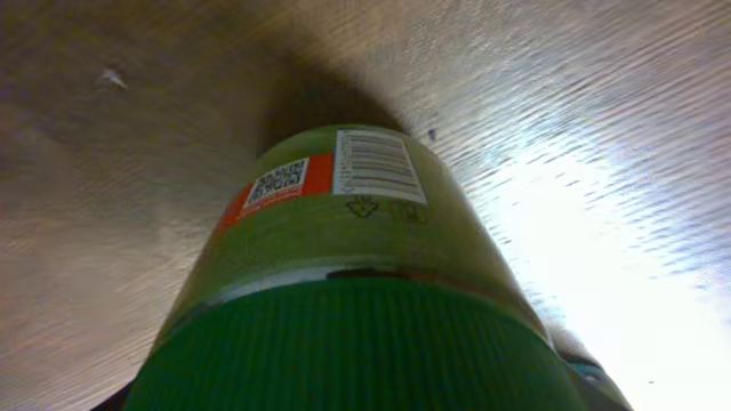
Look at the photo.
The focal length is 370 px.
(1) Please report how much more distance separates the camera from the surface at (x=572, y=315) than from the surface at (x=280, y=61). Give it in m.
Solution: Around 0.056 metres
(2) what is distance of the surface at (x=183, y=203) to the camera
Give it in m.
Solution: Around 0.112 metres
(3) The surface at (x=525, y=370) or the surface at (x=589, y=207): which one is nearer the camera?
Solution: The surface at (x=525, y=370)
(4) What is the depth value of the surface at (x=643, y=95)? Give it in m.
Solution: Around 0.104 metres
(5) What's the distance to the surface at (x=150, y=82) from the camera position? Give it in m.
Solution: Around 0.094 metres
